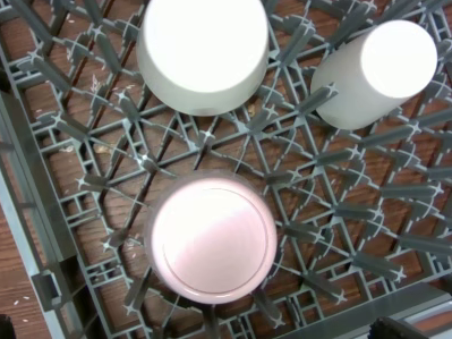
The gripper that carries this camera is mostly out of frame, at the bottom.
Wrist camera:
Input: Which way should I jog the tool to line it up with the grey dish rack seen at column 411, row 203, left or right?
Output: right
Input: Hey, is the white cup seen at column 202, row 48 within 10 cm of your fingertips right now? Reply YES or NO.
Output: NO.
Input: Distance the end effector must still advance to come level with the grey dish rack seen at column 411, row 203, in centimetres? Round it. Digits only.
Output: 27
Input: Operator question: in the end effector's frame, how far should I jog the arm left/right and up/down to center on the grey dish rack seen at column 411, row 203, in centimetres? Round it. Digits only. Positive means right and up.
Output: [22, -9]
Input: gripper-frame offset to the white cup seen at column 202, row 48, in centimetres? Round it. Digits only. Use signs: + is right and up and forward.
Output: [1, 6, 23]
